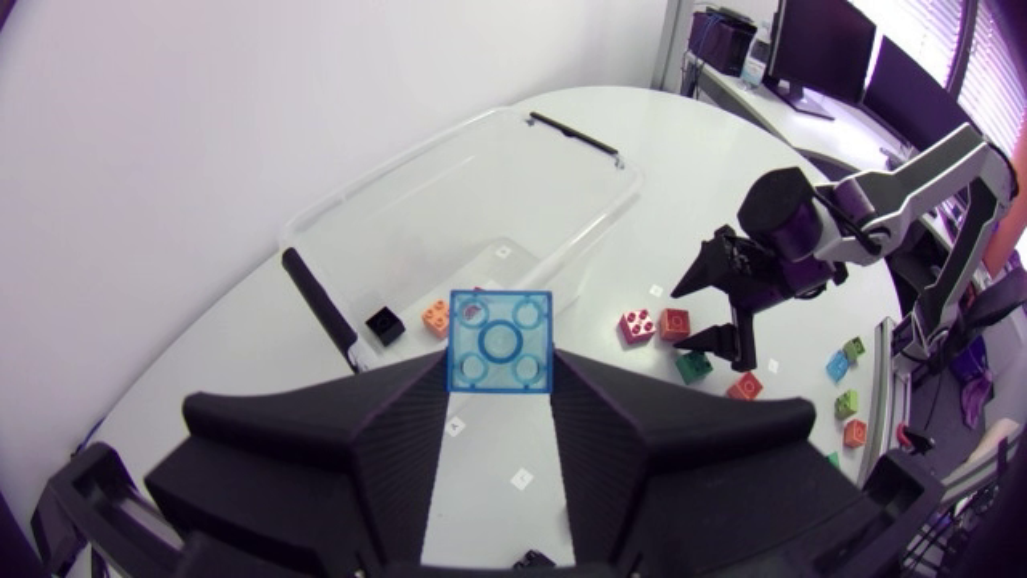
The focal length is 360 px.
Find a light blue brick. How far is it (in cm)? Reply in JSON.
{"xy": [501, 339], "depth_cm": 10.6}
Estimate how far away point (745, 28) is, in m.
0.91
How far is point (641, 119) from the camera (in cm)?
73.9
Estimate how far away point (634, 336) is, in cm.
37.7
